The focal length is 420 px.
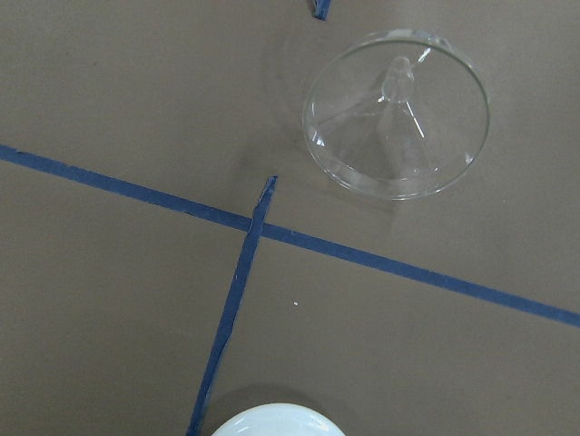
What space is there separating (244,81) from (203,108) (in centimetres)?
3.7

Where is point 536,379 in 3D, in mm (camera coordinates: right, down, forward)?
(173, 113, 294)

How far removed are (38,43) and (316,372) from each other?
300mm

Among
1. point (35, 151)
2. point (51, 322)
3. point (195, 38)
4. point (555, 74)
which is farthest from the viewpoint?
point (555, 74)

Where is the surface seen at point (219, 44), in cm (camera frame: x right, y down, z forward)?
(-5.3, -13.0, 31.7)

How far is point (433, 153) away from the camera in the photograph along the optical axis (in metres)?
0.320

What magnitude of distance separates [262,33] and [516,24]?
0.707 ft

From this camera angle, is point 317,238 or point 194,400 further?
point 317,238

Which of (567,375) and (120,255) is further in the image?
(567,375)

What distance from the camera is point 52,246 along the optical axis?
10.71 inches

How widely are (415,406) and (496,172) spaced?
0.598 feet

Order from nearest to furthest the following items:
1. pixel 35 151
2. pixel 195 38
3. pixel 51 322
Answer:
pixel 51 322, pixel 35 151, pixel 195 38

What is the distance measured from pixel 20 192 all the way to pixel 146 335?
0.126m

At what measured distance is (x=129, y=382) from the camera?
261 mm

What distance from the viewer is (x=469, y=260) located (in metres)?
0.306

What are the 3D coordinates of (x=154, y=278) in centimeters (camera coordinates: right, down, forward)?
(-8.8, 3.9, 27.6)

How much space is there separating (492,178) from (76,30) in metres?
0.326

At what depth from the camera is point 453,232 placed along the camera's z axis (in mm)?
308

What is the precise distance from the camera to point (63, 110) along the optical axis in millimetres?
291

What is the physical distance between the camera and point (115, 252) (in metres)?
0.276

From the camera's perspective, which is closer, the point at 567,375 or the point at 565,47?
the point at 567,375

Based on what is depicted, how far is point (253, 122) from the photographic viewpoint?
30.7 cm

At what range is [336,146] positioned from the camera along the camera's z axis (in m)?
0.311
